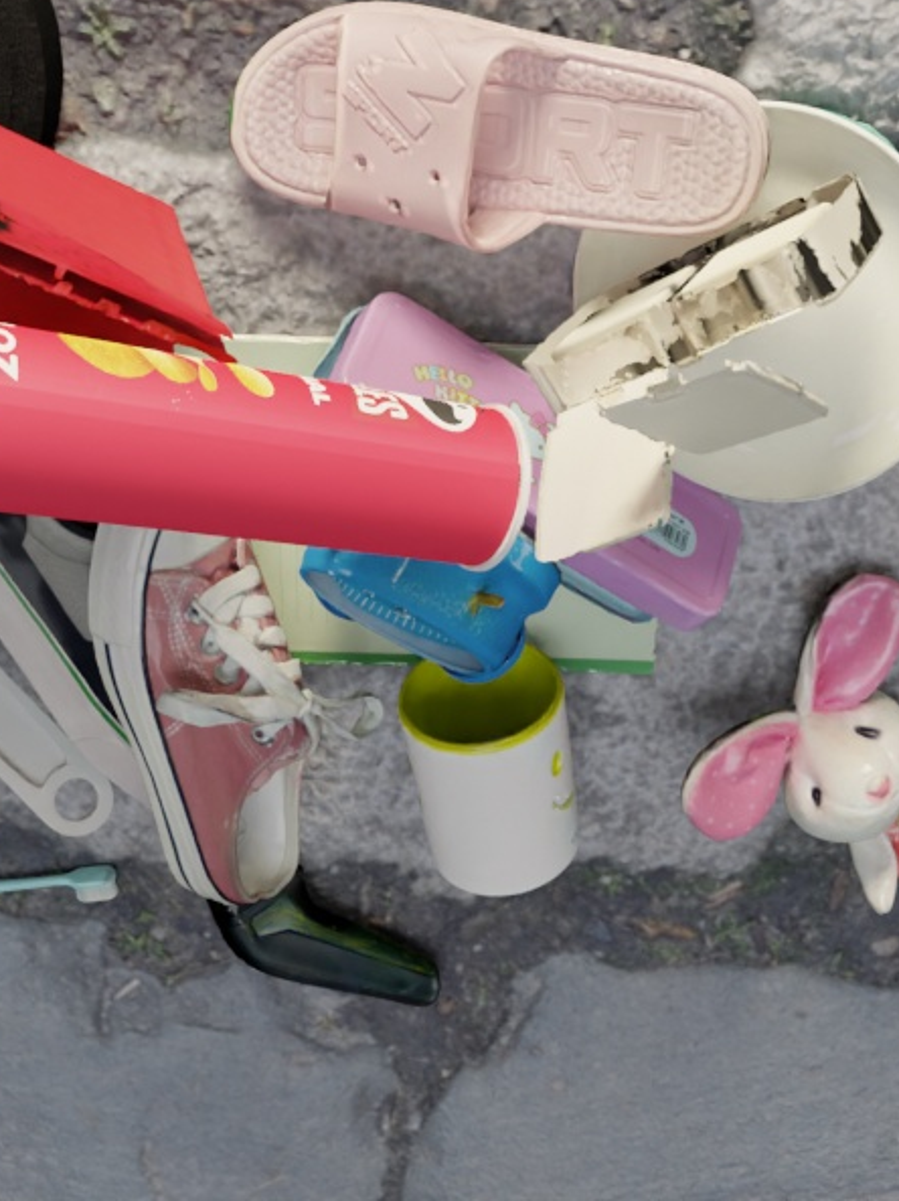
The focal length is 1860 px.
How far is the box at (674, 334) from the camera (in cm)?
74.7
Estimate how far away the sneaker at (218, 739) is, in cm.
88.6
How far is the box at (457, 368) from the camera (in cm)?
87.4
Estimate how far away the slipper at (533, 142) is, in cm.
79.5
